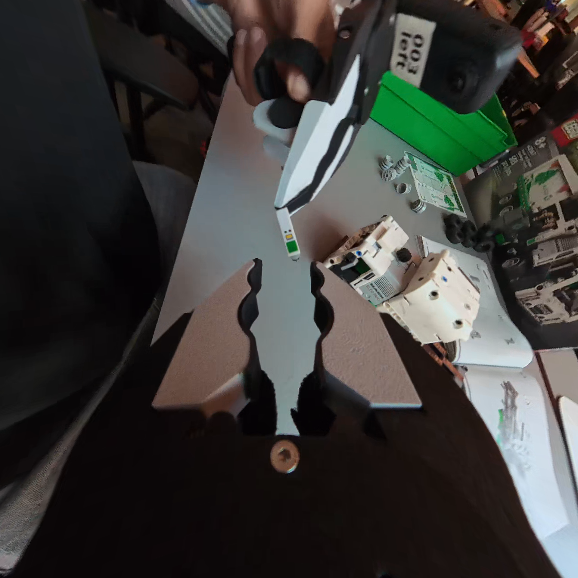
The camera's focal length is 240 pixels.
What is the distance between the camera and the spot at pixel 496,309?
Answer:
I'd estimate 0.40 meters.
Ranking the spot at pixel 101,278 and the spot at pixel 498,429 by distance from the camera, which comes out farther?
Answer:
The spot at pixel 498,429 is deeper.
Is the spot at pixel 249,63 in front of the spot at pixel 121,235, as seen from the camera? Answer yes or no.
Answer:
Yes
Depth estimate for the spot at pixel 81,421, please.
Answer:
It's roughly 0.25 meters from the lens.
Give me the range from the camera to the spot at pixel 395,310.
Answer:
Close to 0.23 meters.
